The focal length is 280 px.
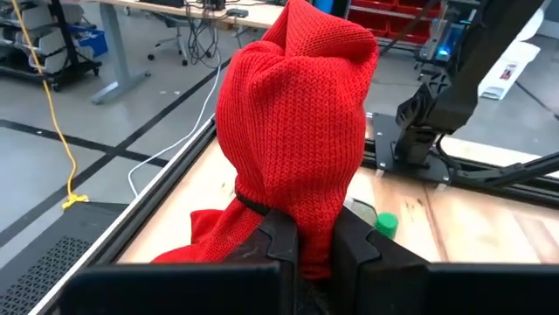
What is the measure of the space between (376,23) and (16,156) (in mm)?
3905

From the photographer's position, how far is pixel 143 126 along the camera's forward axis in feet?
6.68

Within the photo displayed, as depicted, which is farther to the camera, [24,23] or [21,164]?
[24,23]

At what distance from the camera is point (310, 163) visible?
0.260 ft

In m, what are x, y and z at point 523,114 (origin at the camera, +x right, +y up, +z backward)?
(2.604, 0.493, -3.012)

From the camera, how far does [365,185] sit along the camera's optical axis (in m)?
0.47

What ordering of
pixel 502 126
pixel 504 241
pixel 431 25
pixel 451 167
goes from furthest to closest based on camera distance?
pixel 431 25 > pixel 502 126 > pixel 451 167 > pixel 504 241

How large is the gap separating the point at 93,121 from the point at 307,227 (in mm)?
2379

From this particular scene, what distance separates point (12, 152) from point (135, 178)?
792 mm

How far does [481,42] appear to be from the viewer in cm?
33.6

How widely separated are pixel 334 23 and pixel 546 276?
0.266ft

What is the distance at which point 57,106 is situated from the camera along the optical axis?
2106 millimetres

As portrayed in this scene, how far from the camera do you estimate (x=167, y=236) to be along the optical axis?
0.35 metres

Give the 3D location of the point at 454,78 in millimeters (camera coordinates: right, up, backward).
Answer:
(234, 110, -379)

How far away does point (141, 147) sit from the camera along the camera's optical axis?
183.9 cm

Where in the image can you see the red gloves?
(300, 229)

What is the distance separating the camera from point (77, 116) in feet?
6.65

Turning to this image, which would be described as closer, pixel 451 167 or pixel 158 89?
pixel 451 167
